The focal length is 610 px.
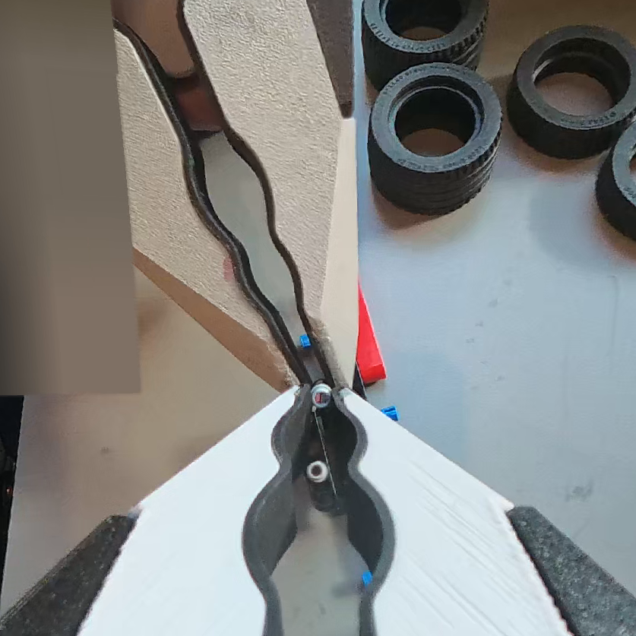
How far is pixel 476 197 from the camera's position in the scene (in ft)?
0.748

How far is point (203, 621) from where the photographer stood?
7.1 centimetres

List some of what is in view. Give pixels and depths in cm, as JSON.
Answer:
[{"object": "small grey pin", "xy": [319, 395], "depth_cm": 14.0}]

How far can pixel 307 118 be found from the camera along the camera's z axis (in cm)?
14.4

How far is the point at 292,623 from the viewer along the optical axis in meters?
0.172

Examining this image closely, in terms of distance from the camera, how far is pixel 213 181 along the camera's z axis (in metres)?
0.244

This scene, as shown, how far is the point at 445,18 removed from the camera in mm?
255
